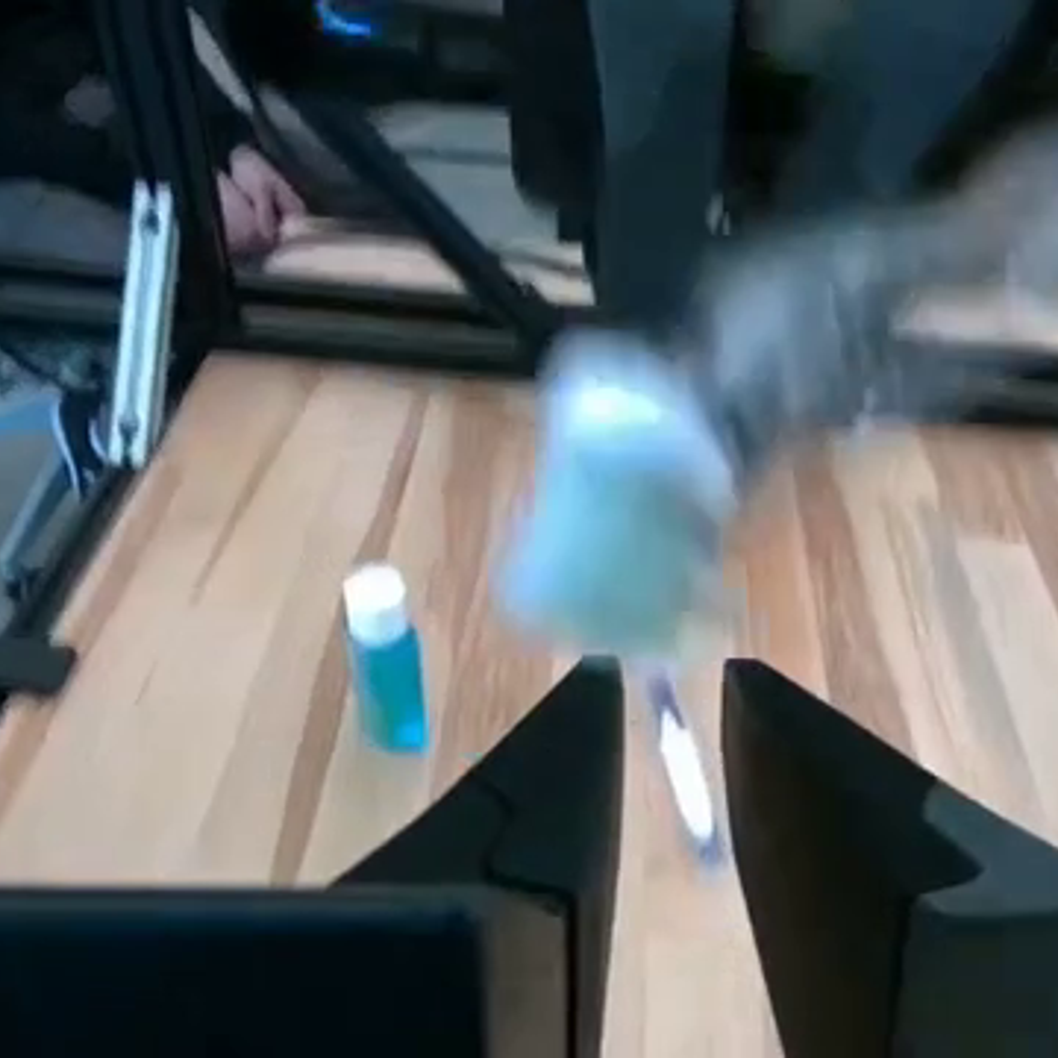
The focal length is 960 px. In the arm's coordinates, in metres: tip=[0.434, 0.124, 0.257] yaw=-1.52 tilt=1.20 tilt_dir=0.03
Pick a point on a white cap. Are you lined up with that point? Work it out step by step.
White cap: at (377, 586)
Going straight down, the gripper lands at: (674, 697)
Offset right in the picture ~ -0.076 m
Offset up in the picture ~ 0.185 m
Picture right, in the arm's axes = (cos(yaw), sin(yaw)) = (cos(-1.52), sin(-1.52)) = (0.051, -0.999)
Picture up, in the arm's axes = (-sin(yaw), cos(yaw)) = (0.999, 0.051)
Move = offset right * picture right + offset up * picture up = -0.076 * (0.051, -0.999) + 0.185 * (0.999, 0.051) = (0.181, 0.085) m
Goal = tip + move = (0.434, 0.124) + (0.181, 0.085) = (0.615, 0.209) m
Distance to move = sqrt(0.181**2 + 0.085**2) = 0.200 m
Lined up (within 0.02 m)? 0.200 >= 0.02, so no
